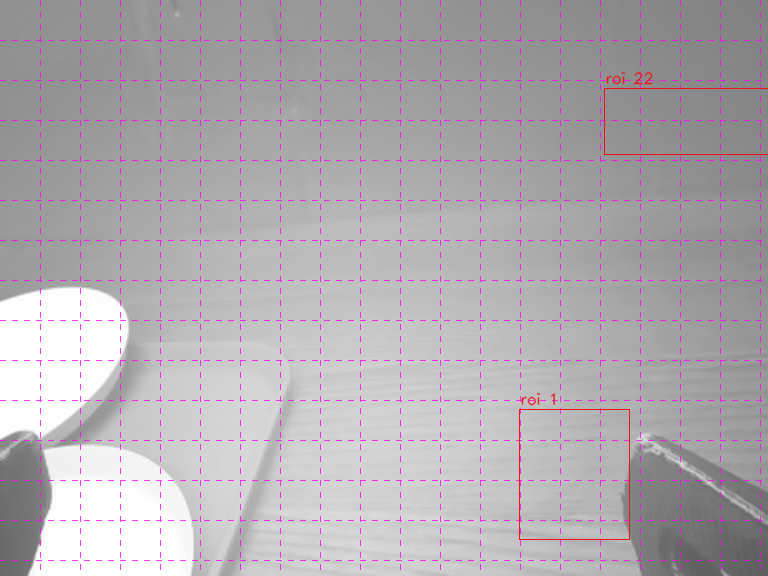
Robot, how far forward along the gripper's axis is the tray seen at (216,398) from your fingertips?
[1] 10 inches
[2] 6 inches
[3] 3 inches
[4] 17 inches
1
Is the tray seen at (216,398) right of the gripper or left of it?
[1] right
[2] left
2
